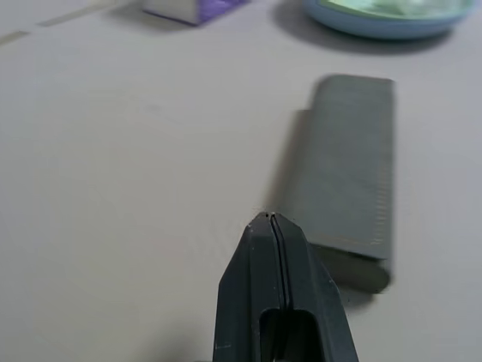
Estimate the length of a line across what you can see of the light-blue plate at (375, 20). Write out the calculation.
Physical size ≈ 15.1 cm
Opposite edges: (316, 20), (461, 20)
Size in the image = 461 − 316 = 145 px
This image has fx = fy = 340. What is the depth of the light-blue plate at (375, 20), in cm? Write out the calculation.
Distance from the camera = focal length × physical size / size in the image = 340 × 15.1 / 145 = 35.4 cm
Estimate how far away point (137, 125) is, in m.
0.266
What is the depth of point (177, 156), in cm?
24.2
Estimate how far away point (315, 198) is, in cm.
17.7
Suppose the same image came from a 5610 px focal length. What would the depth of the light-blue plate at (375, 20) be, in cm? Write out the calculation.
Distance from the camera = focal length × physical size / size in the image = 5610 × 15.1 / 145 = 584.2 cm
